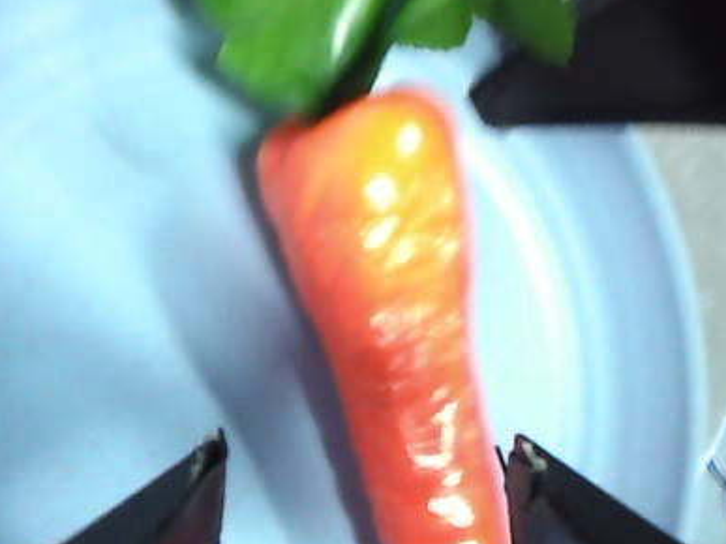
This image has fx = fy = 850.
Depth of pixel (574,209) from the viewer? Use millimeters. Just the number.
233
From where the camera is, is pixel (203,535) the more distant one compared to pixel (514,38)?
No.
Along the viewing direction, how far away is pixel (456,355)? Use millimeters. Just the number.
195
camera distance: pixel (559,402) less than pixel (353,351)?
No.
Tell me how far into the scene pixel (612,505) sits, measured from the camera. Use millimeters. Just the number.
105
